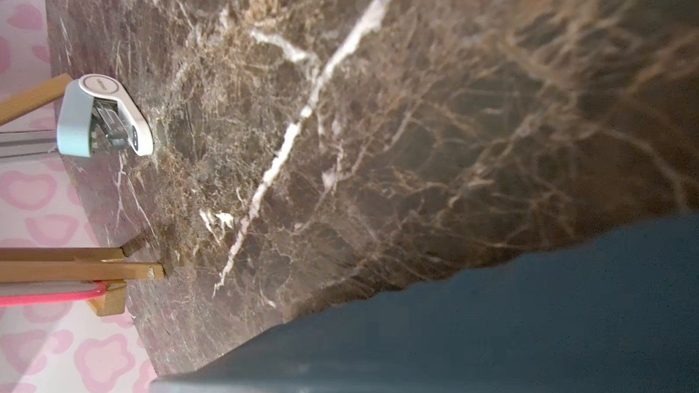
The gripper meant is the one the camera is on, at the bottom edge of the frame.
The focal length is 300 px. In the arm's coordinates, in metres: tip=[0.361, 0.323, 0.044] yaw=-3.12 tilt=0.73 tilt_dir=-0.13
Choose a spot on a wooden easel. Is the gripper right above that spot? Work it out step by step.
Wooden easel: pixel (24, 268)
Going straight down, the gripper lands at: (401, 336)
Gap right in the image ≈ -0.283 m
Gap up in the image ≈ -0.037 m (measured in the arm's xy plane; from this camera angle, the point appears above the landing spot)
Image right, in the arm's axes = (cos(yaw), sin(yaw)) = (cos(-3.12), sin(-3.12)) = (-1.000, -0.022)
Image up, in the arm's axes = (-sin(yaw), cos(yaw)) = (0.022, -1.000)
Move = gap right × image right + gap up × image up = -0.283 × (-1.000, -0.022) + (-0.037) × (0.022, -1.000) = (0.282, 0.043) m
Target = tip + move = (0.361, 0.323) + (0.282, 0.043) = (0.643, 0.366) m
Distance to move = √(0.282² + 0.043²) = 0.285 m
Lined up (within 0.02 m)? 0.285 ≥ 0.02, so no
